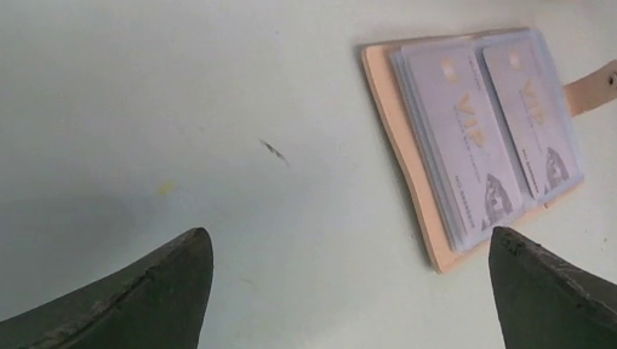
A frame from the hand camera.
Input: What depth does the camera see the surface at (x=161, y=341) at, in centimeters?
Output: About 11.3 centimeters from the camera.
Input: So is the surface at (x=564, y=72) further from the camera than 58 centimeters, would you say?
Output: no
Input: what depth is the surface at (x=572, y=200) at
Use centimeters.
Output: I'd say 30.8 centimeters.
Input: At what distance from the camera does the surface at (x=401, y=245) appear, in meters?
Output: About 0.219 meters.
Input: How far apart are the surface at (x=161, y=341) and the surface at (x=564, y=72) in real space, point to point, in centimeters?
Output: I get 31.6 centimeters.
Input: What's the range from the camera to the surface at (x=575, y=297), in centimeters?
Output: 8.8 centimeters.
